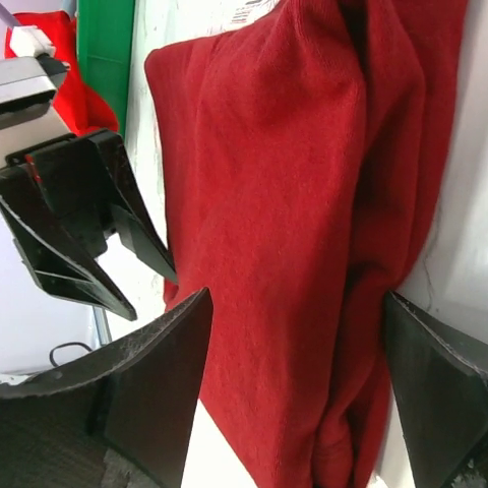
Query: Tell me the distance from the viewpoint to the crimson cloth seen at x=306, y=119. Answer in cm.
Result: around 12.2 centimetres
Query: Could you work out how far sideways the hand must move to line up with the crimson cloth seen at x=306, y=119? Answer in cm.
Result: right: 0.4 centimetres
